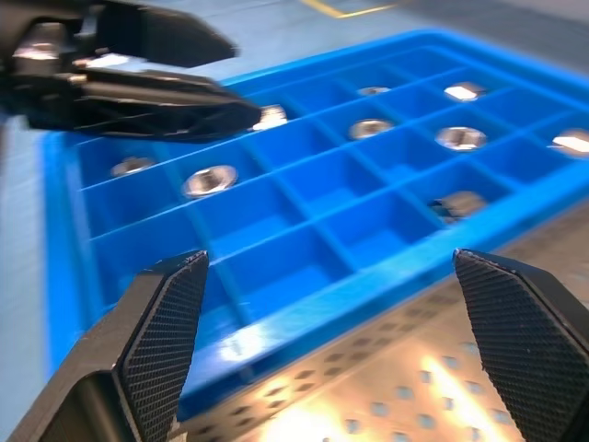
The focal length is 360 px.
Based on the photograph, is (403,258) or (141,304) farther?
(403,258)

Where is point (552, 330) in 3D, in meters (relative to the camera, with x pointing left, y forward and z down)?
(-0.048, 0.065, 0.020)

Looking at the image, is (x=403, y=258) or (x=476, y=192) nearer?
(x=403, y=258)

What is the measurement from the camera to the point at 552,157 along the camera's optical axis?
0.211m

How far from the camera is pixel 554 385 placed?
2.55 inches

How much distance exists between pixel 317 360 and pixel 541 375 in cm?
9.7

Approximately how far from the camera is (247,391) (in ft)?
0.478

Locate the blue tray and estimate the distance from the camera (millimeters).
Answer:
(304,212), 202 millimeters

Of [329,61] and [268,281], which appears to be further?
[329,61]

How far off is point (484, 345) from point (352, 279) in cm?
6.3

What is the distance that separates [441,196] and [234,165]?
0.437 ft

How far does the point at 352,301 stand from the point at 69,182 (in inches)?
6.46

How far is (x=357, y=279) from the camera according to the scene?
0.147 m

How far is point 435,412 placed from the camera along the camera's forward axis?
0.524ft

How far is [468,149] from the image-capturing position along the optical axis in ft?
0.809

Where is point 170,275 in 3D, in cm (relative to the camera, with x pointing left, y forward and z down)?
(2.6, 7.9, 1.2)

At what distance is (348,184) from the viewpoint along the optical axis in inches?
9.78

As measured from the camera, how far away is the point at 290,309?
0.139 metres
